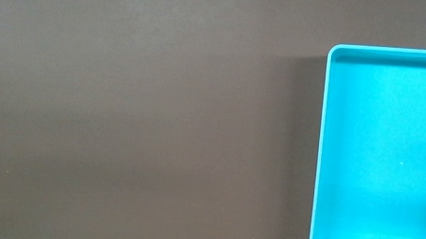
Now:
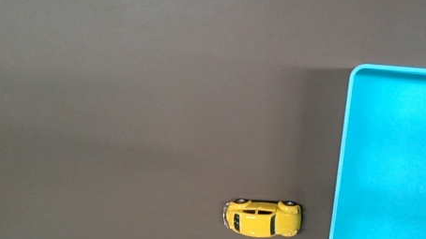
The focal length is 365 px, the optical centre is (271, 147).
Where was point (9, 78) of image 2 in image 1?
[41, 85]
